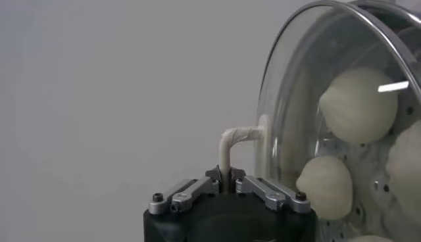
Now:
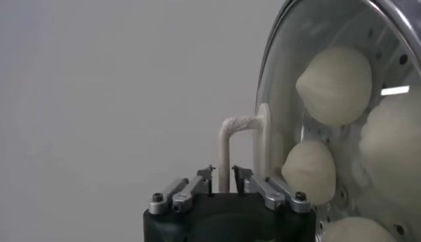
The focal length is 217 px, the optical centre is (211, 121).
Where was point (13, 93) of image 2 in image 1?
[34, 88]
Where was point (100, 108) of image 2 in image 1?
[116, 108]
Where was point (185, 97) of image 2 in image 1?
[200, 103]
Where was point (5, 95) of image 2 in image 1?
[26, 90]
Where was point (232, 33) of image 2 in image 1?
[250, 43]
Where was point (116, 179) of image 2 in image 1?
[126, 179]
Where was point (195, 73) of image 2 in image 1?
[211, 80]
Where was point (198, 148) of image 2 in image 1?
[209, 154]
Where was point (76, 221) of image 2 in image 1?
[84, 218]
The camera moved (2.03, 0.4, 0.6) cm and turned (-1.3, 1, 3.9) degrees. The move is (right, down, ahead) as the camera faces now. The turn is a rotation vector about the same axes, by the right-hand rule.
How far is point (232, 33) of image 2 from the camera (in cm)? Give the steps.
Match in image 1: (250, 43)
Lens distortion: small
Corrected for the turn = (250, 43) rotated by (1.3, -1, -3.9) degrees = (241, 35)
Disparity in x = 241 - 232 = 9 px, too small to triangulate
Depth ~ 50.6 cm
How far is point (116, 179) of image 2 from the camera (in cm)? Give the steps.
Match in image 1: (126, 179)
Lens distortion: small
Corrected for the turn = (126, 179) rotated by (1.3, -1, -3.9) degrees = (126, 180)
Disparity in x = 126 - 116 = 10 px
Pixels from centre = 126 - 211 = -85 px
Depth = (focal length * move right - pixels from centre * move ahead) / disparity = (217 * 2.03 - (-85) * 0.6) / 10 = (440.51 - (-51)) / 10 = 491.51 / 10 = 49.2 cm
